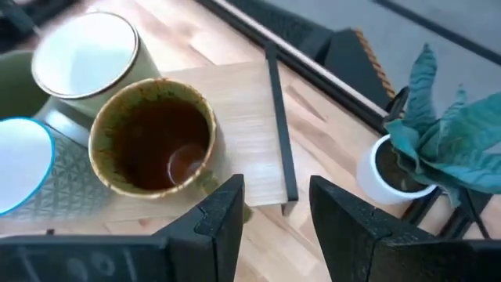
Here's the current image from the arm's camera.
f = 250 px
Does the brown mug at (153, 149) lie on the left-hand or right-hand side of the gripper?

My answer: left.

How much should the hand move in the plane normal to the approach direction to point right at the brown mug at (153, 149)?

Move 11.4 centimetres to the left and 4.3 centimetres down.

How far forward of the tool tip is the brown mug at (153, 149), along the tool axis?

14.8 centimetres ahead.

